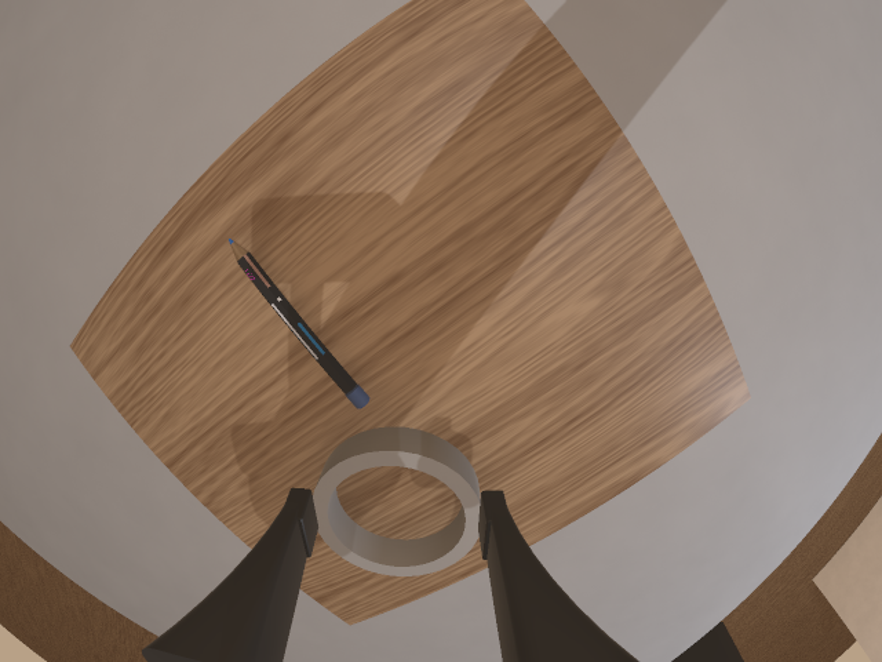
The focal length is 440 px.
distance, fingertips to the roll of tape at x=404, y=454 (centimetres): 5.8
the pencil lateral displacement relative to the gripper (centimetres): left 4.9
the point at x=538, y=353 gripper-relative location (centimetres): right 6.9, up 2.9, forward 7.9
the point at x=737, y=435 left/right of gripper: right
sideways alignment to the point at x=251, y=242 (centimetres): left 7.5
